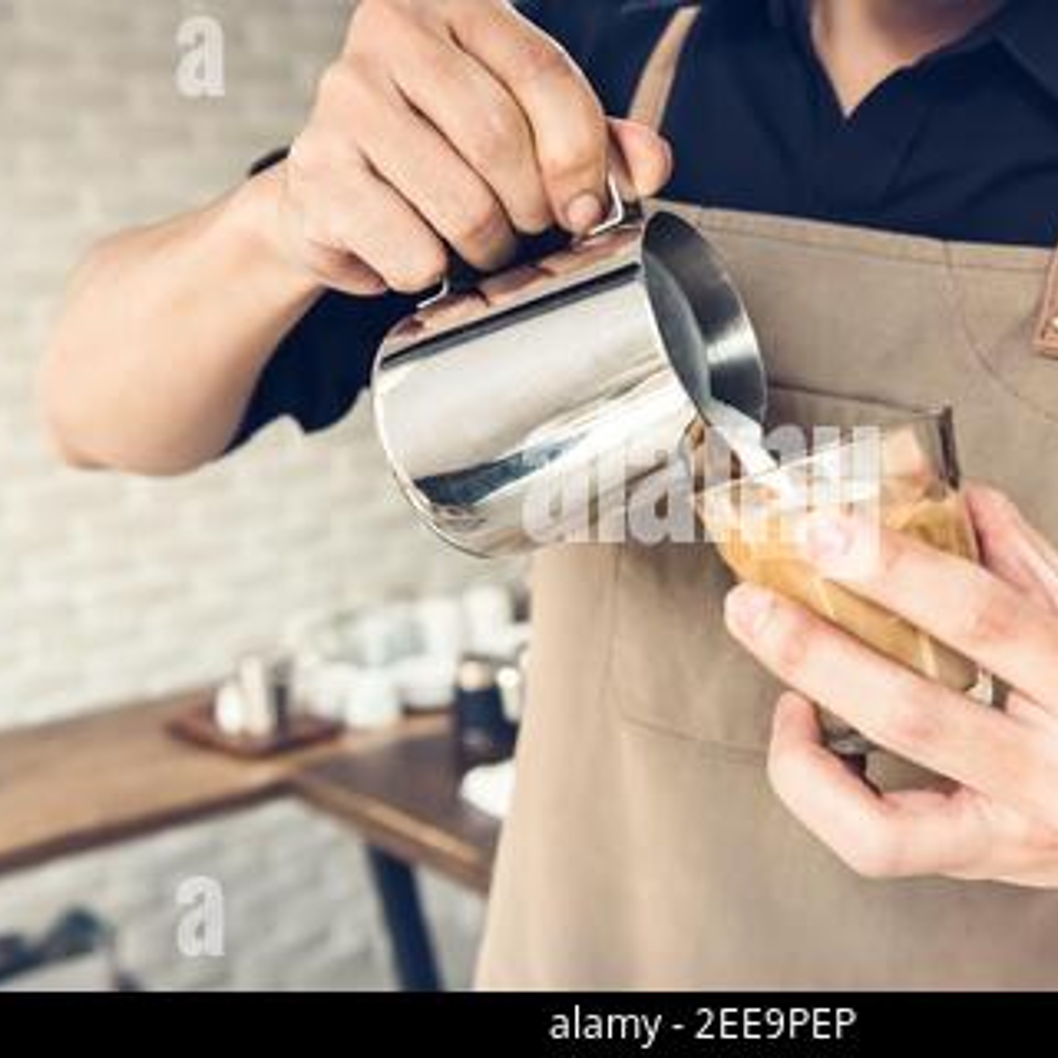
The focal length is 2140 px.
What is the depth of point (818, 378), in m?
0.688
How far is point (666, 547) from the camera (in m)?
0.710
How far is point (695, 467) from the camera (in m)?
0.615
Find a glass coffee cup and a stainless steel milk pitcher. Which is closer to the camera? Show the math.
Glass coffee cup: at (864, 490), depth ≈ 55.0 cm
Stainless steel milk pitcher: at (563, 385), depth ≈ 60.6 cm
Depths: 55.0 < 60.6
Closer to the camera: glass coffee cup
